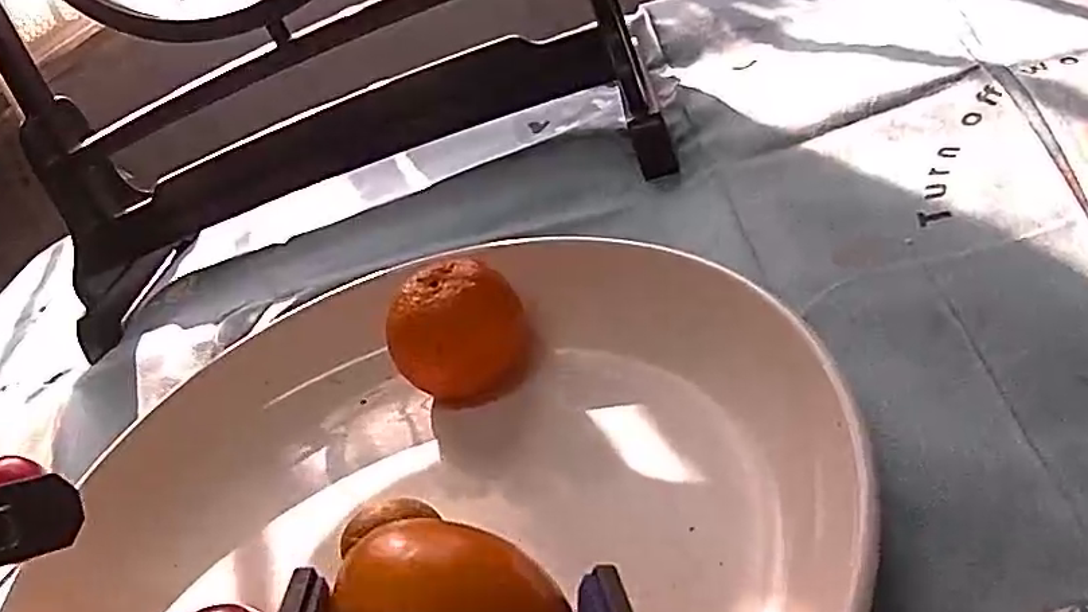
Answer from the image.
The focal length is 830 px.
1. The white plate near (685, 436) doesn't move. Which way, right or left, does the orange fruit near (460, 334) need to travel in the image to reach it?
[1] left
[2] right
[2]
2. Is the orange fruit near (460, 334) narrow enough for the fingers, given they open to 10 centimeters?
[1] No
[2] Yes
[2]
3. is the orange fruit near (460, 334) down or up from the white plate near (685, 436) in the frame
[1] up
[2] down
[1]
